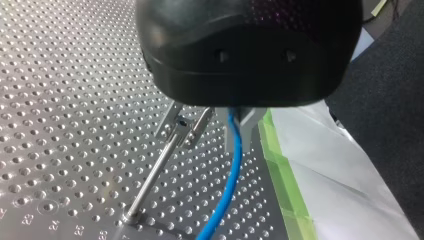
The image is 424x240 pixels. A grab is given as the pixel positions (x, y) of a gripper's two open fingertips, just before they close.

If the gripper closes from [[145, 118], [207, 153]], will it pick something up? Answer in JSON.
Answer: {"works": true}

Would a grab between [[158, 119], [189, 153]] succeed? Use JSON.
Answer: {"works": true}

